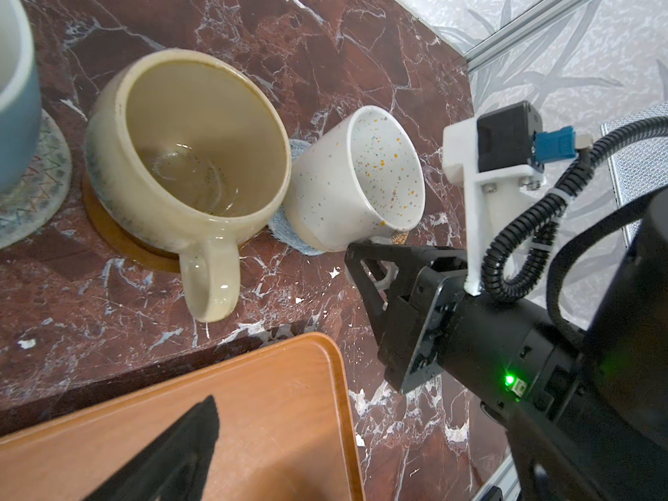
Q: Up-down offset from the TCP line to the squat cream-yellow mug at column 189, row 157, per the wrist camera? In m, please. Count down as positive.
A: -0.042
Q: The woven grey-blue round coaster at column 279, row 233 vs. the speckled white ceramic mug at column 352, row 179 — which is nearer the gripper?
A: speckled white ceramic mug
Q: Does the squat cream-yellow mug at column 189, row 157 lie on the left-hand or right-hand side of the gripper?
A: left
